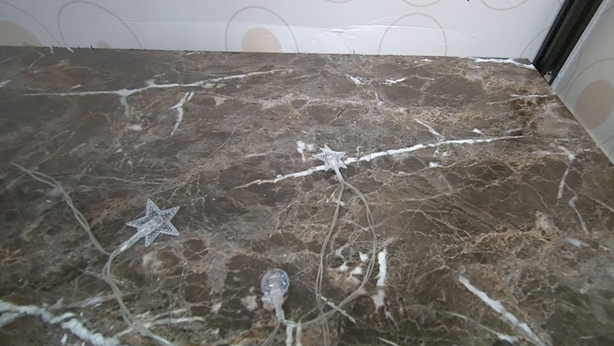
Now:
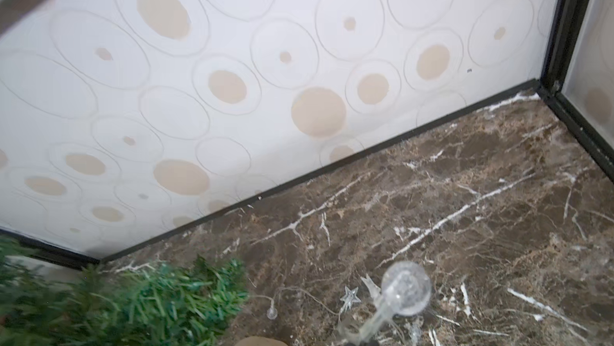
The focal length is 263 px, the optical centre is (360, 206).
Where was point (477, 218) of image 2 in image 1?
[432, 165]
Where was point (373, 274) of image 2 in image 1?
[226, 195]
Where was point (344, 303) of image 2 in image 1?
[137, 231]
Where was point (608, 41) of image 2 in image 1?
out of view
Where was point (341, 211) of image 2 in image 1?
[221, 98]
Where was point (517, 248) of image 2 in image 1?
[485, 219]
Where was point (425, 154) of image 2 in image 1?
[380, 75]
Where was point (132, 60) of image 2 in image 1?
out of view
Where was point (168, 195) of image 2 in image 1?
out of view
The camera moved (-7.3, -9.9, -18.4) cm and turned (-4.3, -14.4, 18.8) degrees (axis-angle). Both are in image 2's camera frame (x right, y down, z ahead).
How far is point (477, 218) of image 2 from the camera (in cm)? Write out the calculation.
In image 1: (432, 165)
Lens distortion: small
With the camera's turn undone = (432, 165) rotated by (4.3, 14.4, -18.8) degrees = (487, 104)
Parallax in y = 104 - 218 = -114 px
Pixels from centre = 104 - 206 = -102 px
Depth = (focal length * move down - pixels from centre * move ahead) / parallax = (263 * (-9.9) - (-102) * (-18.4)) / (-114) = (-2603.7 - 1876.8) / (-114) = -4480.5 / (-114) = 39.3 cm
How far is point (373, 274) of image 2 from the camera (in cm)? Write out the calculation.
In image 1: (226, 195)
Lens distortion: small
With the camera's turn undone = (226, 195) rotated by (4.3, 14.4, -18.8) degrees = (300, 207)
Parallax in x = 300 - 373 = -73 px
Pixels from centre = 300 - 360 = -60 px
Depth = (focal length * move right - pixels from centre * move ahead) / parallax = (263 * (-7.3) - (-60) * (-18.4)) / (-73) = (-1919.9 - 1104) / (-73) = -3023.9 / (-73) = 41.4 cm
